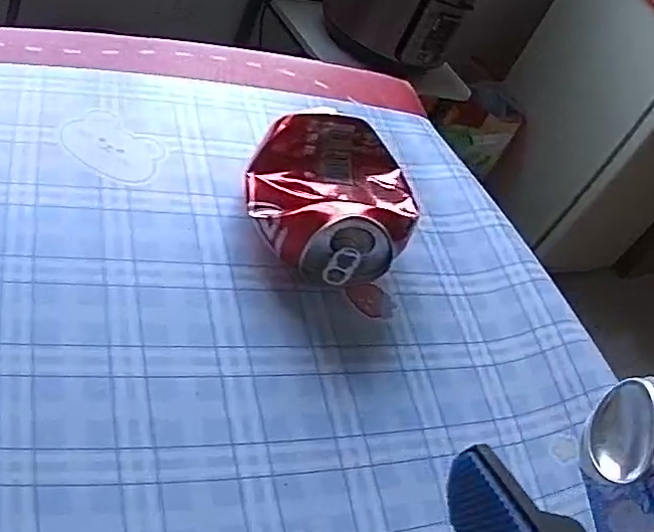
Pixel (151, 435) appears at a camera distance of 0.247 m.
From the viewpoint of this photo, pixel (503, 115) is 1.594 m away.
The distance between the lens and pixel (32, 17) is 1.114 m.
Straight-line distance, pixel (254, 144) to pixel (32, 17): 1.011 m.
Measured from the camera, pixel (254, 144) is 0.394 m away.
